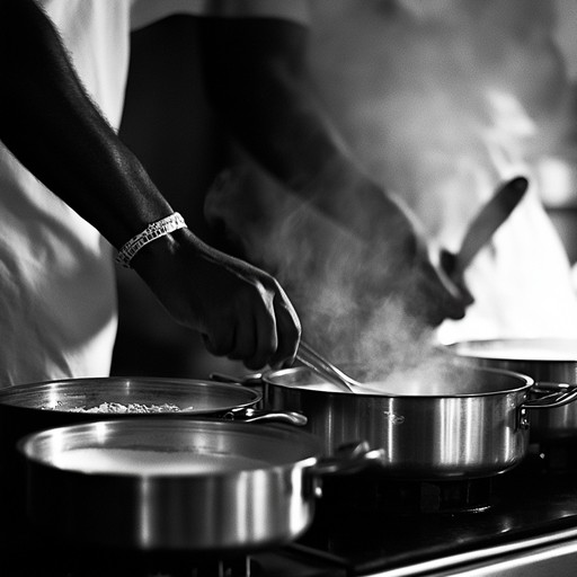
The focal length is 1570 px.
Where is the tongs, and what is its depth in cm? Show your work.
Pixel: (330, 371)
Endpoints: (298, 351), (382, 393)
Size in the image = √((382 − 298)² + (393 − 351)²) = 94 px
True size ≈ 8.7 cm
Depth = focal length × true size ÷ size in the image = 1570 × 8.7 ÷ 94 = 145.3 cm
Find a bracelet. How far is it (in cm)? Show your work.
Pixel: (149, 237)
Endpoints: (116, 260), (180, 215)
Size in the image = √((180 − 116)² + (260 − 215)²) = 78 px
True size ≈ 6.9 cm
Depth = focal length × true size ÷ size in the image = 1570 × 6.9 ÷ 78 = 138.9 cm
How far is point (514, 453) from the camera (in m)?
1.339
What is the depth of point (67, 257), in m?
1.688
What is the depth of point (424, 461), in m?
1.289
